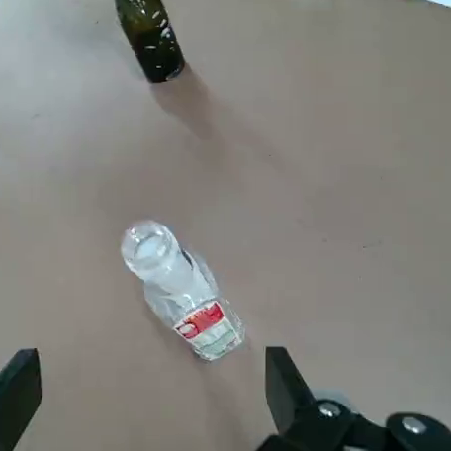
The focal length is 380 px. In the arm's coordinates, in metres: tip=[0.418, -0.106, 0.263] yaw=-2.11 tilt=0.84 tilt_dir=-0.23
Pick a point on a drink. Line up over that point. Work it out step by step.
Drink: pixel (176, 289)
Spot straight below the gripper: (264, 443)
Error right in the image ≈ -0.029 m
Error up in the image ≈ 0.085 m
Image right, in the arm's axes = (cos(yaw), sin(yaw)) = (cos(-2.11), sin(-2.11)) = (-0.513, -0.858)
Image up, in the arm's axes = (-sin(yaw), cos(yaw)) = (0.858, -0.513)
Move = error right × image right + error up × image up = -0.029 × (-0.513, -0.858) + 0.085 × (0.858, -0.513) = (0.088, -0.019) m
New position = tip + move = (0.418, -0.106) + (0.088, -0.019) = (0.506, -0.125) m
Distance to move = √(0.088² + (-0.019)²) = 0.090 m
Lined up before the move (within 0.02 m)? 0.090 ≥ 0.02, so no
